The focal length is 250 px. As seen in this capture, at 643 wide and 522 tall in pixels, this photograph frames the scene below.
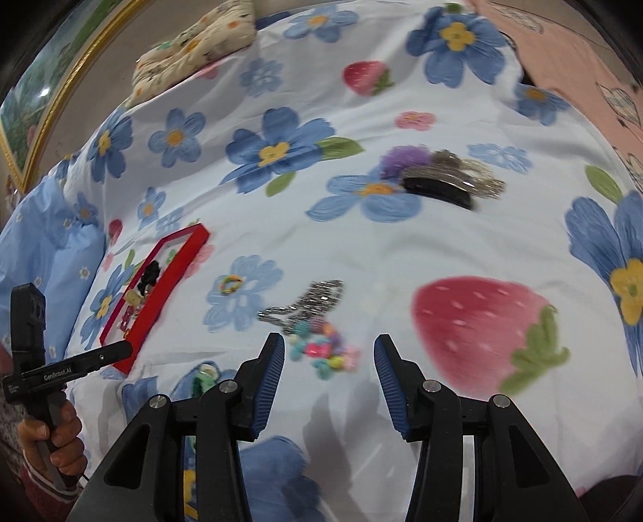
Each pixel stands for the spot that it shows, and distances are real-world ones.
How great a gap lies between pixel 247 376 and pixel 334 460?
9.5cm

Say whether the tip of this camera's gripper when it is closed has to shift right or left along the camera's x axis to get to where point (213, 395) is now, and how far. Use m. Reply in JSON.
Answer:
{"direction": "left", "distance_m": 0.039}

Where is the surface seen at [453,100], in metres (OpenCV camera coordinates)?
(0.266, -0.368, 0.372)

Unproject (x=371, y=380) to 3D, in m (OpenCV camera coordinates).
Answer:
(0.029, 0.069, 0.152)

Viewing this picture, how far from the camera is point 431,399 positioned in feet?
0.222

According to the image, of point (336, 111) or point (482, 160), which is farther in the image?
point (336, 111)

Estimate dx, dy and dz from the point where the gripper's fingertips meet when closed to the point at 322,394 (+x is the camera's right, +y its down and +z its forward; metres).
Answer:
(-0.004, 0.047, 0.031)

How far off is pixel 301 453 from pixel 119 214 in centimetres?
92.9

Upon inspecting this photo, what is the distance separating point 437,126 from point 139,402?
0.635 meters

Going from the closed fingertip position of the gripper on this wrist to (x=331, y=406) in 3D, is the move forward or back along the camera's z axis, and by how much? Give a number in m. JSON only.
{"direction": "forward", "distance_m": 0.023}

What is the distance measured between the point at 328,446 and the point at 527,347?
0.479 ft

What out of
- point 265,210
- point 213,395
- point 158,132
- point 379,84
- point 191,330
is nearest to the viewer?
point 213,395

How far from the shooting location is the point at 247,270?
29.3cm

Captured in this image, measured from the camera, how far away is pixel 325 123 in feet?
1.579

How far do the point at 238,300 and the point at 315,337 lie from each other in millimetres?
118

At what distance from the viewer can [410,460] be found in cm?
11.0

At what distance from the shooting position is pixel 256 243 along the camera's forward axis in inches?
12.63

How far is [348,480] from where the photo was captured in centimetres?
11.3

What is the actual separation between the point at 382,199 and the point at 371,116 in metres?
0.312

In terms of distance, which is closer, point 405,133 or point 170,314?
point 170,314

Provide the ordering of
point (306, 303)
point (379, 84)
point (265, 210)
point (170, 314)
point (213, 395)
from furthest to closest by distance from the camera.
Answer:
point (379, 84)
point (265, 210)
point (170, 314)
point (306, 303)
point (213, 395)

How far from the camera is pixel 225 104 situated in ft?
1.572

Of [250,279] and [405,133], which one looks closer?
[250,279]

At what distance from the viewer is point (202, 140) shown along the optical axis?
0.517 metres

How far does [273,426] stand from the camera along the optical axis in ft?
0.500

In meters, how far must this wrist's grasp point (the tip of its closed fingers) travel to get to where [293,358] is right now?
0.074

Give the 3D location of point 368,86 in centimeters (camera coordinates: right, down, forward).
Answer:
(9.5, -43.2, 43.9)
